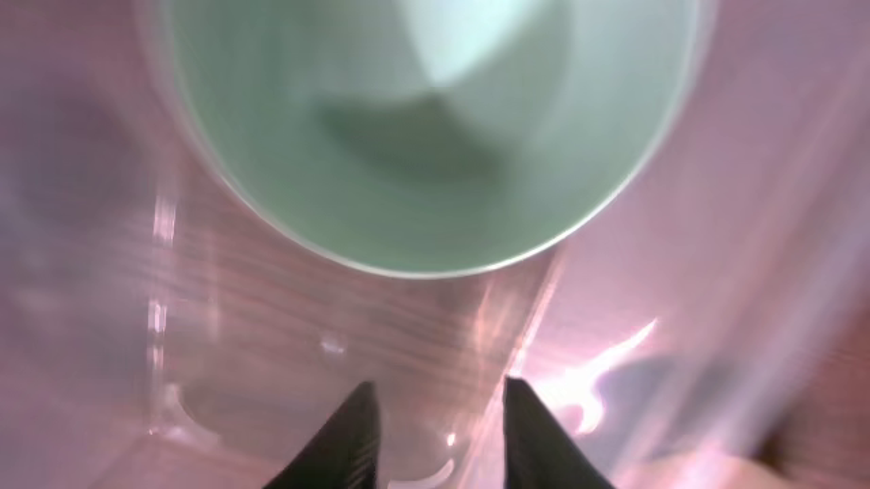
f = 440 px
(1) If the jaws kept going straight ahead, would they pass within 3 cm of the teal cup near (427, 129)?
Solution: No
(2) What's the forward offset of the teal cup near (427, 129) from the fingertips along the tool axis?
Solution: Still 98 mm.
